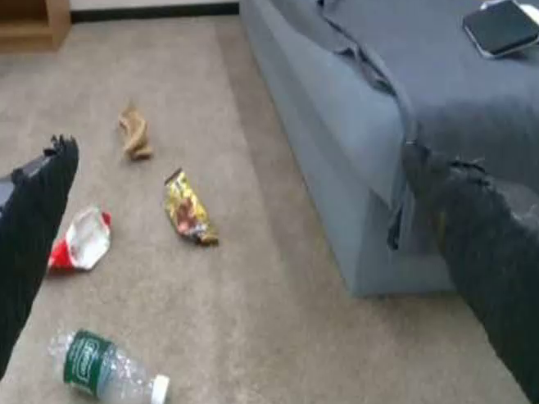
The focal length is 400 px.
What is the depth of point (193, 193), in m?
0.909
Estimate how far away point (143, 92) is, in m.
1.352
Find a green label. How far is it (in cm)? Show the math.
Location: (83, 373)
Edges: (67, 352), (105, 370)
Size in the image = √((105 - 67)² + (370 - 352)²) = 42 px
Physical size ≈ 5.7 cm
Distance = focal length · physical size / size in the image = 400 · 5.7 / 42 = 54.3 cm
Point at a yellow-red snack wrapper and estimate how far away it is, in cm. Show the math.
Location: (186, 211)
Edges: (171, 220), (202, 204)
Size in the image = √((202 - 171)² + (220 - 204)²) = 35 px
Physical size ≈ 7.2 cm
Distance = focal length · physical size / size in the image = 400 · 7.2 / 35 = 82.3 cm
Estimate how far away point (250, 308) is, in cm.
70.0
